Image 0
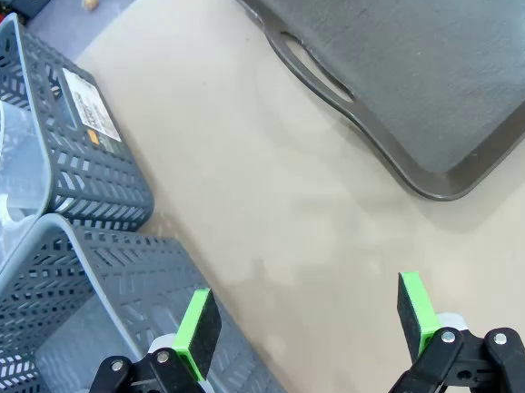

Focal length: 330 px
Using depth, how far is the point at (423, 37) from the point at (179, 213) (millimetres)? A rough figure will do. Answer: 257
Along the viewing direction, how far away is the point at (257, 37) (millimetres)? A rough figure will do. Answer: 273
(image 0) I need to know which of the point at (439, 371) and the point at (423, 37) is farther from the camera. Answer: point at (423, 37)
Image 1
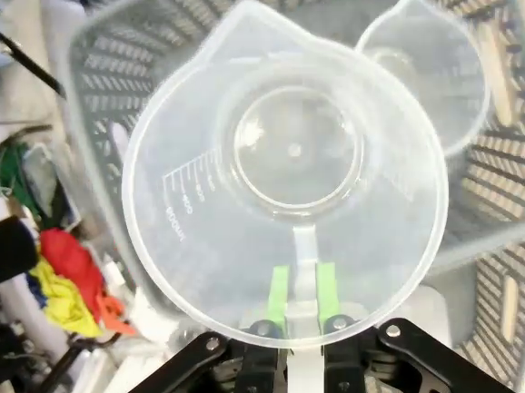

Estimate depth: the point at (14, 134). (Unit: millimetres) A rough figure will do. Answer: 1141
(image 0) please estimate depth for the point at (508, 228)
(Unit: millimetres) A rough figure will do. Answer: 203
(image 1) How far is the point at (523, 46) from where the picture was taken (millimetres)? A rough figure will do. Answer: 152
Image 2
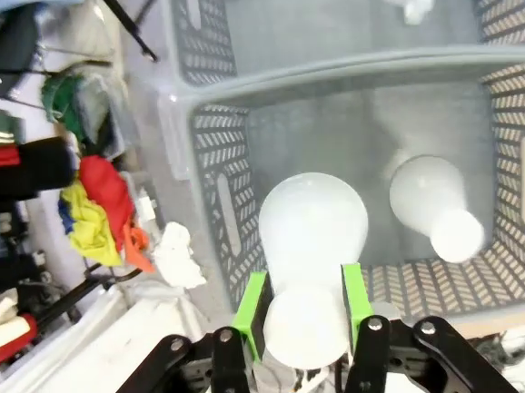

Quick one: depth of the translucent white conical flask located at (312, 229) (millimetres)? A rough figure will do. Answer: 185
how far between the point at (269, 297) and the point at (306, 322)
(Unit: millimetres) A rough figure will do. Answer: 28
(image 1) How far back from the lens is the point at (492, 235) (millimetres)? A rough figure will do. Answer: 186
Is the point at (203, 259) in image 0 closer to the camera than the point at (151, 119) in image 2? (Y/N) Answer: Y
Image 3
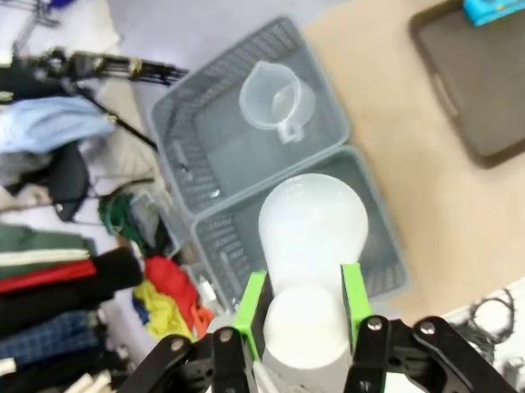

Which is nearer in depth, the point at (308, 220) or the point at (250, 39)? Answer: point at (308, 220)
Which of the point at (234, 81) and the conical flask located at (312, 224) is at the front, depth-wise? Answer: conical flask located at (312, 224)
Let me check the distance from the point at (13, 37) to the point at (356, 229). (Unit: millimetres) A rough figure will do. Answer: 4044
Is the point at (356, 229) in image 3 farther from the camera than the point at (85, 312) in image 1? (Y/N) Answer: N
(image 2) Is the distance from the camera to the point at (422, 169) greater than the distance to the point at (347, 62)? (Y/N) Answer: Y
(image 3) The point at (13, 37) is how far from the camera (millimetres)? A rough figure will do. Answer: 2537
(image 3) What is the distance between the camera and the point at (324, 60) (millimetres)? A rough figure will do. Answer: 557
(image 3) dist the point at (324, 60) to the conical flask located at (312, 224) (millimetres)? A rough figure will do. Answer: 459
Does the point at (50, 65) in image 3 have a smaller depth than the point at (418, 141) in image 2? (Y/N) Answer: N
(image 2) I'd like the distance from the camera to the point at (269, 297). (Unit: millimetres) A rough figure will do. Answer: 145
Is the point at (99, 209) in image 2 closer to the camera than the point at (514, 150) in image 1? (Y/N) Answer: N
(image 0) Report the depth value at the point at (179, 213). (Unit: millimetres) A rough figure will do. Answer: 276
